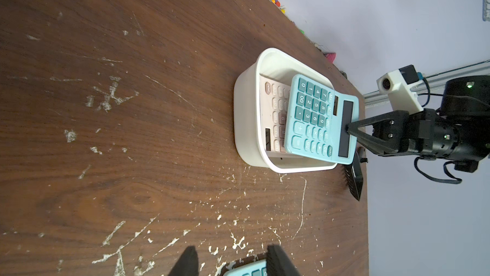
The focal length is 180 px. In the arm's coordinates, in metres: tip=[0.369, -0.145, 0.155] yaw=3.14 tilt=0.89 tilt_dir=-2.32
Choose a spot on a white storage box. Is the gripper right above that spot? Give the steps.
White storage box: pixel (276, 65)
Going straight down, the gripper lands at: (230, 255)
Gap right in the image: about 0.162 m
Gap up in the image: about 0.198 m
Image right, in the arm's axes = (cos(yaw), sin(yaw)) = (cos(3.14), sin(3.14)) = (-1.000, 0.002)
Image up, in the arm's axes = (-sin(yaw), cos(yaw)) = (-0.002, -1.000)
Move = gap right * image right + gap up * image up = 0.162 * (-1.000, 0.002) + 0.198 * (-0.002, -1.000) = (-0.162, -0.198) m
Goal = tip + move = (0.369, -0.145) + (-0.162, -0.198) = (0.207, -0.343) m
Distance to move = sqrt((-0.162)^2 + (-0.198)^2) = 0.256 m
Lined up (within 0.02 m)? 0.256 >= 0.02, so no
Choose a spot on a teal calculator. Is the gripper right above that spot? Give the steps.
Teal calculator: pixel (321, 110)
Going straight down, the gripper lands at: (230, 255)
Gap right in the image: about 0.242 m
Gap up in the image: about 0.140 m
Image right, in the arm's axes = (cos(yaw), sin(yaw)) = (cos(3.14), sin(3.14)) = (-1.000, 0.002)
Image up, in the arm's axes = (-sin(yaw), cos(yaw)) = (-0.002, -1.000)
Move = gap right * image right + gap up * image up = 0.242 * (-1.000, 0.002) + 0.140 * (-0.002, -1.000) = (-0.242, -0.140) m
Goal = tip + move = (0.369, -0.145) + (-0.242, -0.140) = (0.127, -0.285) m
Distance to move = sqrt((-0.242)^2 + (-0.140)^2) = 0.280 m
Lined up (within 0.02 m)? 0.280 >= 0.02, so no
